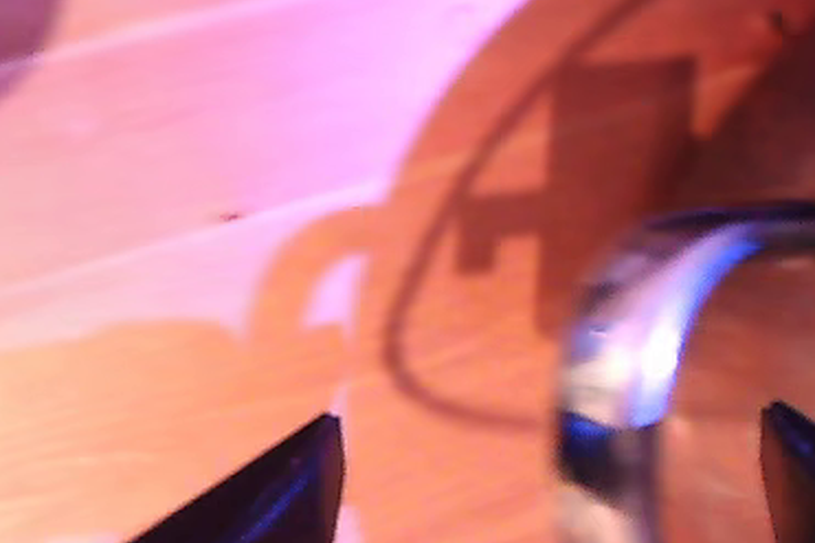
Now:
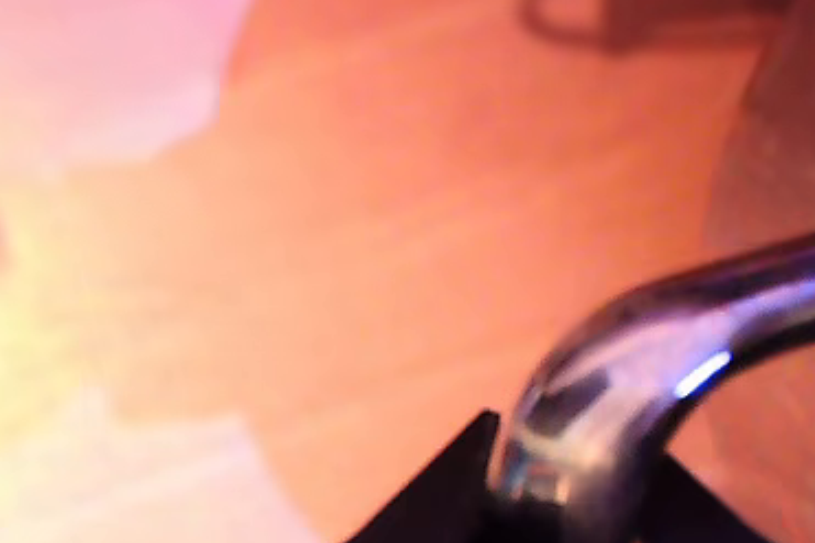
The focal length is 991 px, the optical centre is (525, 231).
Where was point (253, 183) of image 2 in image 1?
[247, 335]
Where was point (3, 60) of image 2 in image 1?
out of view
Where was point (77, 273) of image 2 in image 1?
[44, 435]
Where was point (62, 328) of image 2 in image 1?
[19, 498]
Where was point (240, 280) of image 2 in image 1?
[225, 442]
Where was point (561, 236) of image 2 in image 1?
hidden
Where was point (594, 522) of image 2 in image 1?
moved
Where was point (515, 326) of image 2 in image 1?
[519, 493]
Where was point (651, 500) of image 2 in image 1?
on the gripper
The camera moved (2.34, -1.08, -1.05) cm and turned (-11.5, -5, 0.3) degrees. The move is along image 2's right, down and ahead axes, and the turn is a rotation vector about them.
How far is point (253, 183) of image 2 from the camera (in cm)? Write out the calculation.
Same point in image 1: (247, 335)
Lens distortion: small
Corrected for the turn = (247, 335) rotated by (11.5, 5, -0.3) degrees = (339, 136)
Parallax in x = 339 - 253 = 86 px
Pixels from centre = 339 - 525 = -186 px
Depth = (focal length * move right - pixels from centre * move ahead) / parallax = (991 * 2.34 - (-186) * (-1.05)) / 86 = (2318.94 - 195.3) / 86 = 2123.64 / 86 = 24.7 cm
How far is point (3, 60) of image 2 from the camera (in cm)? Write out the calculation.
Same point in image 1: out of view, so can't triangulate
Estimated depth: about 23.1 cm
